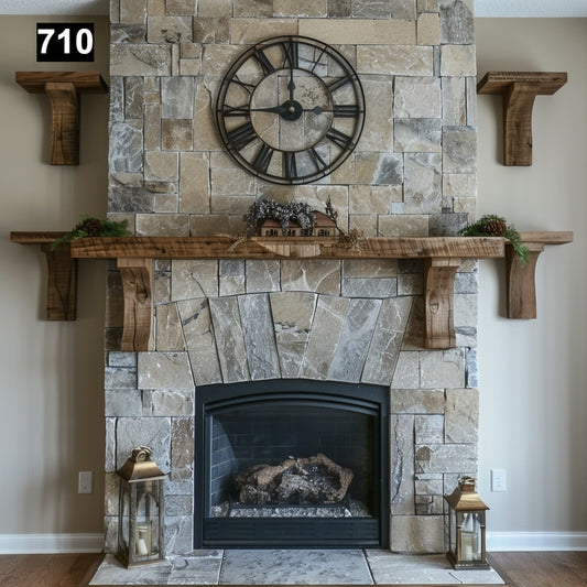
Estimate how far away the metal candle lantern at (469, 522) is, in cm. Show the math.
Edge pixels: (464, 475), (469, 569)
Physical size ~ 40.2 cm
Size in the image = sqrt((469 - 464)**2 + (569 - 475)**2) = 94 px
Focal length ~ 660 px
Depth = focal length * physical size / size in the image = 660 * 40.2 / 94 = 282.3 cm
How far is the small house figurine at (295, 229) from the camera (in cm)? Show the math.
Edge pixels: (260, 227), (335, 226)
Physical size ~ 31.7 cm
Size in the image = sqrt((335 - 260)**2 + (227 - 226)**2) = 75 px
Depth = focal length * physical size / size in the image = 660 * 31.7 / 75 = 279.0 cm
